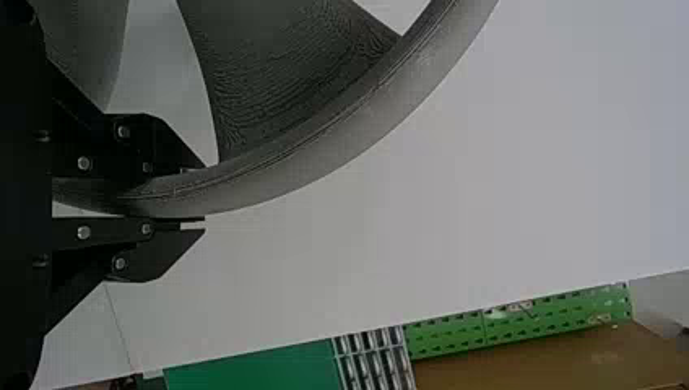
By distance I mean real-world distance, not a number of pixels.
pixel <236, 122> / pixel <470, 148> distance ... 203 mm
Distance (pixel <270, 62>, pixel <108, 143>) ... 63 mm
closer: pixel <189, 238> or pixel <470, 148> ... pixel <189, 238>
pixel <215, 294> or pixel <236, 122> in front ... pixel <236, 122>
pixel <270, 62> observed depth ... 130 mm
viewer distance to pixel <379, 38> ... 120 mm
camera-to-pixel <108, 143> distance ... 117 mm
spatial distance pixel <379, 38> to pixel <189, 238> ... 102 mm
